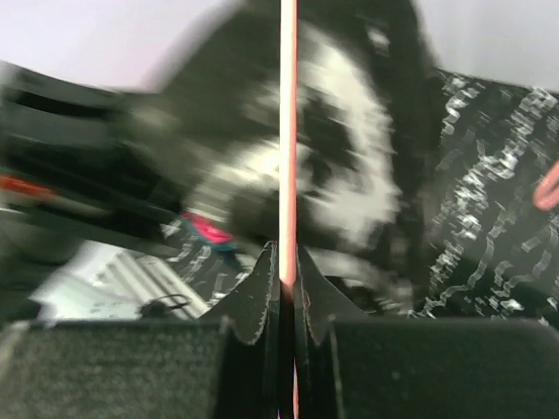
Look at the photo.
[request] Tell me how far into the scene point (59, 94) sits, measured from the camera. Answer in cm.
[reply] 18.5 cm
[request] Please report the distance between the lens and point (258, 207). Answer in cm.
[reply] 15.3 cm
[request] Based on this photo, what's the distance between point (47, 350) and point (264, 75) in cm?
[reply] 15.4 cm
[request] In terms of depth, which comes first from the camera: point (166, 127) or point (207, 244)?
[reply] point (166, 127)
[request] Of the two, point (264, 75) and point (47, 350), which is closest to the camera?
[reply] point (47, 350)
